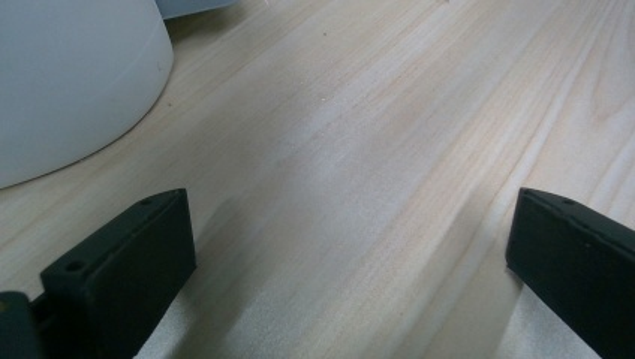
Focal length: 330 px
**Question:** How far is the spot at (125, 47) to the pale rounded wall at pixel (68, 83)? Reply in plain English.
**Answer:** It's about 2.0 centimeters.

**Question:** Seen from the camera, which is farther off, the spot at (469, 96) or the pale rounded wall at pixel (68, 83)? Reply in plain English.
**Answer:** The farther one is the spot at (469, 96).

**Question:** Tell which is farther away: the spot at (306, 65) or the spot at (125, 47). Reply in plain English.
**Answer:** The spot at (306, 65) lies farther out.

**Question:** Say the depth of the spot at (158, 68). Reply in plain English.
**Answer:** It's roughly 11.6 centimeters from the lens.

